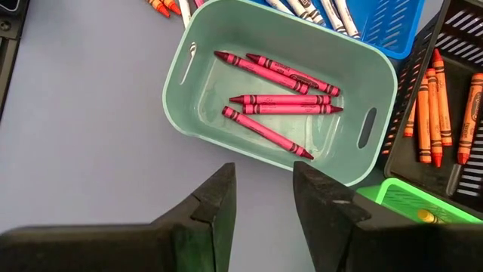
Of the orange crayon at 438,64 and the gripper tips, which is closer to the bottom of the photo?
the gripper tips

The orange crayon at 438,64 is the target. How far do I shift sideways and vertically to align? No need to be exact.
17 cm right / 4 cm up

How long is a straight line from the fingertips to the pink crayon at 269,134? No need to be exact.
11 cm

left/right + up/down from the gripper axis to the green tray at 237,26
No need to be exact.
1 cm left / 7 cm up

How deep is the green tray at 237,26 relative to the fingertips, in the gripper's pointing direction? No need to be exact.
12 cm

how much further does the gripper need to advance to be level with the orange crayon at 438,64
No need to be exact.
14 cm

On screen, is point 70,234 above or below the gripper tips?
below

